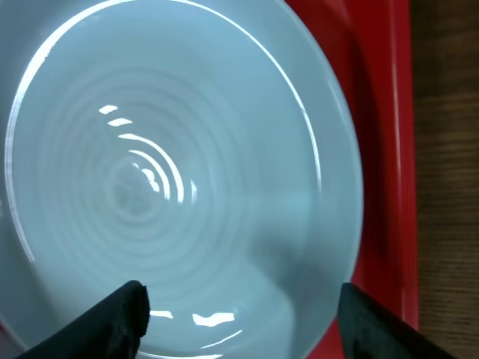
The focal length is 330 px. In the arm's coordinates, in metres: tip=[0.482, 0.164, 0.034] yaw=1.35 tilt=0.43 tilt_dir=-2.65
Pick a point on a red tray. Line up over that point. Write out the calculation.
Red tray: at (358, 28)
Where the gripper would land: (265, 257)
Offset right in the image ~ 0.031 m
Offset up in the image ~ 0.084 m
Image right, in the arm's axes = (cos(yaw), sin(yaw)) = (cos(1.35), sin(1.35)) = (0.219, 0.976)
Image up, in the arm's axes = (-sin(yaw), cos(yaw)) = (-0.976, 0.219)
Move = offset right * image right + offset up * image up = 0.031 * (0.219, 0.976) + 0.084 * (-0.976, 0.219) = (-0.075, 0.049) m
Goal = tip + move = (0.482, 0.164) + (-0.075, 0.049) = (0.407, 0.213) m
Length of the move = sqrt((-0.075)**2 + 0.049**2) = 0.090 m
Lined up to begin with (within 0.02 m)? 0.090 >= 0.02, so no
